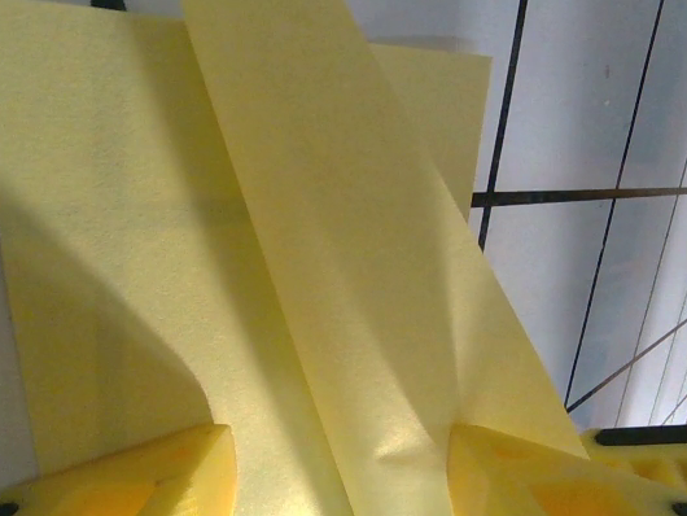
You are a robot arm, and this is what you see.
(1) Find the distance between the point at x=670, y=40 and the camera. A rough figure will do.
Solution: I'd estimate 21cm.
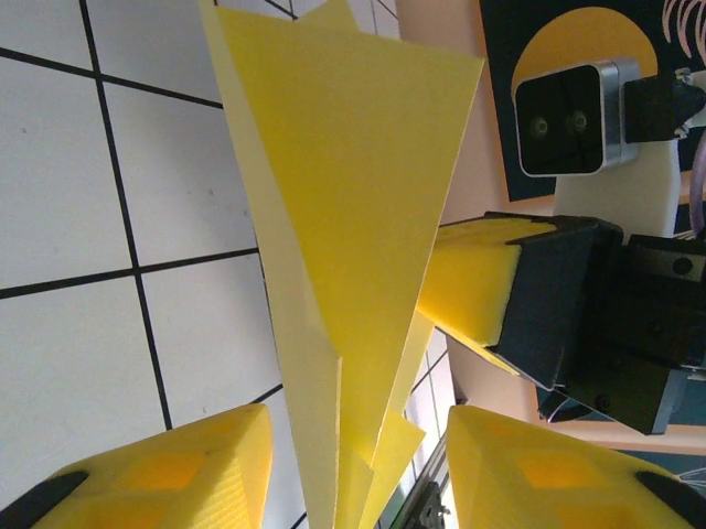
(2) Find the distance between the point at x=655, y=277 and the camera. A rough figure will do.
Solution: I'd estimate 16cm.
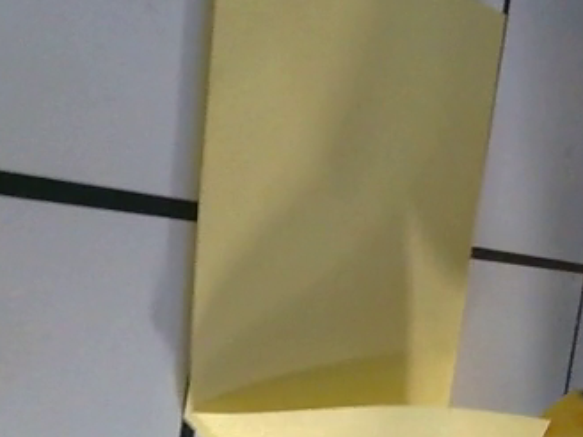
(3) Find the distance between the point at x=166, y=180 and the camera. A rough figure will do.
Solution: I'd estimate 13cm.
